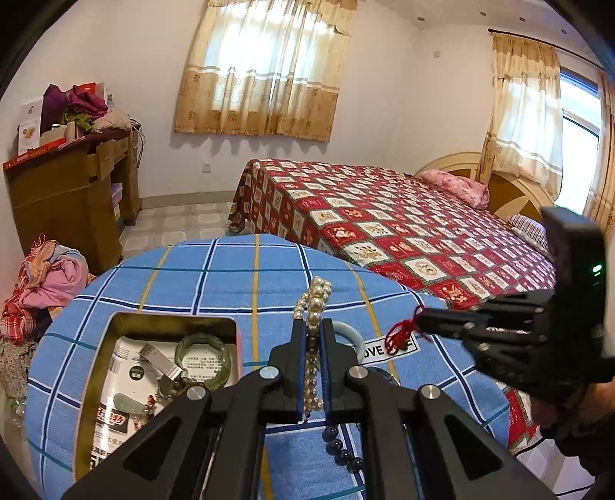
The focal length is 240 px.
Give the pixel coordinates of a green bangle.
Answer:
(202,356)

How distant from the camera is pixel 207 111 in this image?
153.1 cm

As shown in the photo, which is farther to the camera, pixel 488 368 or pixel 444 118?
pixel 444 118

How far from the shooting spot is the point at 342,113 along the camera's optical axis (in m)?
2.066

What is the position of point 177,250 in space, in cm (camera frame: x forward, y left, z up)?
(35.8, 22.6, 2.5)

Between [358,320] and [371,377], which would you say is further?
[358,320]

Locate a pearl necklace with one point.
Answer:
[315, 300]

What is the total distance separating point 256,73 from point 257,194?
1.344m

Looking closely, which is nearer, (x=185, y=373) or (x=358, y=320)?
(x=185, y=373)

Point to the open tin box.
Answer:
[96,385]

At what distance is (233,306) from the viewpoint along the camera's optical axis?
11.57 inches

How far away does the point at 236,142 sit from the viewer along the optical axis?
1.876 meters

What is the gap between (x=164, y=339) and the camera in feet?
0.732

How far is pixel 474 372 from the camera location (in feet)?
0.745

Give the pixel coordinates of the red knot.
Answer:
(402, 335)

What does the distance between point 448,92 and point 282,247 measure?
2684mm

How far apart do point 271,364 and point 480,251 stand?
907mm

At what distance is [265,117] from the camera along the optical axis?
1764 mm

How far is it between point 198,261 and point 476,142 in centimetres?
248.4

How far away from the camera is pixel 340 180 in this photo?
3.626 feet

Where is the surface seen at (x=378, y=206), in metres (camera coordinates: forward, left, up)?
(0.825, -0.251, 0.216)
